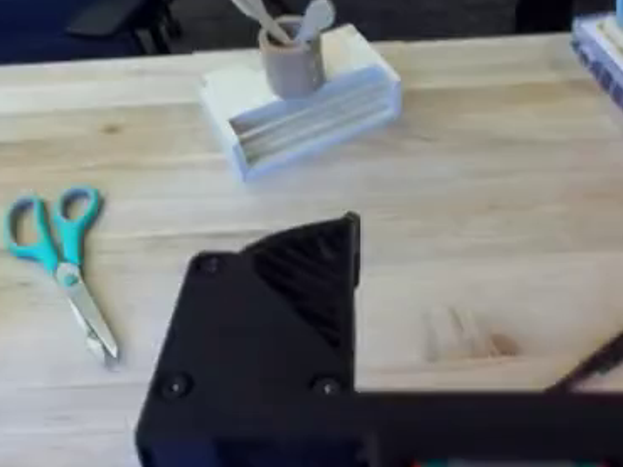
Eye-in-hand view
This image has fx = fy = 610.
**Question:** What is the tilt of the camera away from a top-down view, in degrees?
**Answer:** Approx. 36 deg

